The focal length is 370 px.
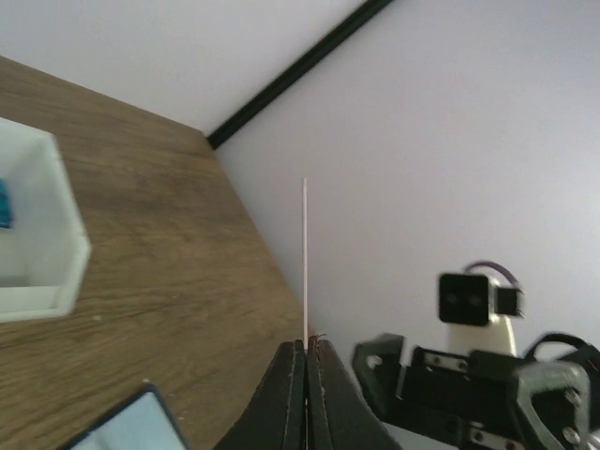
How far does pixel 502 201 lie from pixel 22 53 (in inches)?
32.62

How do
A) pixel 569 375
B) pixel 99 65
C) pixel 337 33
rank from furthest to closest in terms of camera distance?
pixel 337 33
pixel 99 65
pixel 569 375

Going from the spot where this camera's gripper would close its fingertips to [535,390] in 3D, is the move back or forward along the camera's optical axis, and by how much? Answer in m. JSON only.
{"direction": "forward", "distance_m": 0.102}

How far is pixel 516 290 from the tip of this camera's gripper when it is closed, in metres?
0.249

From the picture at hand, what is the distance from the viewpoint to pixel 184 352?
0.464 meters

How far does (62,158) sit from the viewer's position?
47.8 cm

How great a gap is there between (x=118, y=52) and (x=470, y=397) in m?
0.666

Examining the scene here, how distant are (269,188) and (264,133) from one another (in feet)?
0.452

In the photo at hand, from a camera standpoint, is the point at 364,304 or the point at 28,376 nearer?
the point at 28,376

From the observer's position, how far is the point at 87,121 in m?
0.563

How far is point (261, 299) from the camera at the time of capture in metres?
0.688

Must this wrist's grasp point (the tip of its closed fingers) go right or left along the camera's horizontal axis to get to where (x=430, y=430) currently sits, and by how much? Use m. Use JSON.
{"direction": "right", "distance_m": 0.091}

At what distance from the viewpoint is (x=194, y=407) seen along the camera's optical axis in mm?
430

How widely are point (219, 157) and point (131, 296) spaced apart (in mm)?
565

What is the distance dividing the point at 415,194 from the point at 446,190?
0.061 m

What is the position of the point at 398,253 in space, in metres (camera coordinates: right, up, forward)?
(0.201, -0.054, 0.778)

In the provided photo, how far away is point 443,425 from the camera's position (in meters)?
0.259

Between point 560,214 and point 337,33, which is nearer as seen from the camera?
point 560,214

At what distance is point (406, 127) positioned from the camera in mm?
778

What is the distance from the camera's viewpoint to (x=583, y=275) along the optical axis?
0.658 m

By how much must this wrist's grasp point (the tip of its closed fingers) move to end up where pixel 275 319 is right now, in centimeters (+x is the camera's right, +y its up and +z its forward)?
(-5.4, -13.5, 59.2)

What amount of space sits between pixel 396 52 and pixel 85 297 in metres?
0.743

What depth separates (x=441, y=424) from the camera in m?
0.260

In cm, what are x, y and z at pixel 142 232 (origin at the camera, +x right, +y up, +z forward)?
(-23.1, -0.5, 52.6)

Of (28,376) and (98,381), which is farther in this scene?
(98,381)

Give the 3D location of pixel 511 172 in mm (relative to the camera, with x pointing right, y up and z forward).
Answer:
(401, 107, 703)

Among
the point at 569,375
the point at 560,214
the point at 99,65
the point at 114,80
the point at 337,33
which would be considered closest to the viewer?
the point at 569,375
